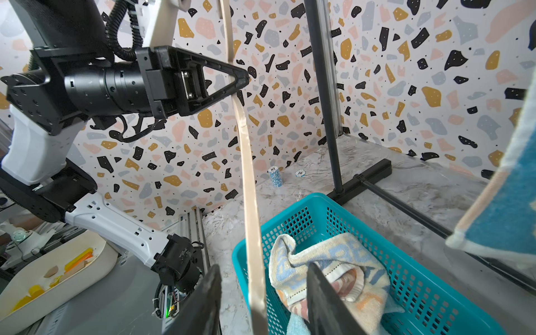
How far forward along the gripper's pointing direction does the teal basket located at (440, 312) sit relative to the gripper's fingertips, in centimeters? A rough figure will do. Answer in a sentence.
To be level with the teal basket located at (440, 312), the gripper must still advance 10 cm.

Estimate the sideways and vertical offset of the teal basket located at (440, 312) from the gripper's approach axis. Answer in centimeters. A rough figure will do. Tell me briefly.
Shift 25 cm to the right and 21 cm down.

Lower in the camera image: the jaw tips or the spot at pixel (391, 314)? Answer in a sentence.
In the camera image, the spot at pixel (391, 314) appears lower than the jaw tips.

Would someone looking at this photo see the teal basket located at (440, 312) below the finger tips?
Yes.

